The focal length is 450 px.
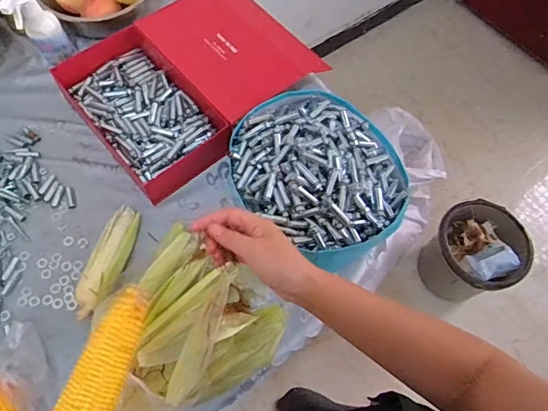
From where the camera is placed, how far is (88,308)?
66.4 centimetres

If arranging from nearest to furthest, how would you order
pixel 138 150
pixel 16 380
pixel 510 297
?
1. pixel 16 380
2. pixel 138 150
3. pixel 510 297

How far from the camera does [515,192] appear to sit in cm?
178.6

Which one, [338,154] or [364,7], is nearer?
[338,154]

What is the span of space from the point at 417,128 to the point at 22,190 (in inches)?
54.53

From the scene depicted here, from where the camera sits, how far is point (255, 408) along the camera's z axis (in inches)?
54.36

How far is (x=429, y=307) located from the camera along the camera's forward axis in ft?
4.95

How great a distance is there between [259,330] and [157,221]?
0.27 meters

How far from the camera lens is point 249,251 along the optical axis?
1.459 ft

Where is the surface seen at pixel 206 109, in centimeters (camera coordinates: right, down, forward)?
(-12.3, -17.4, 82.7)

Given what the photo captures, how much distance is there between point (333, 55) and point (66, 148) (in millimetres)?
1288

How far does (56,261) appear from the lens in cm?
74.8

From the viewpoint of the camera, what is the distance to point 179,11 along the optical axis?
2.868 ft

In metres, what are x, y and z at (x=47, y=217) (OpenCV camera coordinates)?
(-0.386, 0.021, 0.777)

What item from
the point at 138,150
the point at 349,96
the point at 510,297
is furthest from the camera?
the point at 349,96

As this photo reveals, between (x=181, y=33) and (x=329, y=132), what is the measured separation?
34.4 centimetres

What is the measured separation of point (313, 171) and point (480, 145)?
1.31 m

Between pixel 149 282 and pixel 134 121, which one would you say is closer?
pixel 149 282

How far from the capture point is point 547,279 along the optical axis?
163.5cm

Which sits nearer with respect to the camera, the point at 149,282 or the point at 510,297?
the point at 149,282

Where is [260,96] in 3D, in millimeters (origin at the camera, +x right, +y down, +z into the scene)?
(-25, -195, 814)

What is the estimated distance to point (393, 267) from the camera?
1459 mm

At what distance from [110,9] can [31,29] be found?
16.0cm
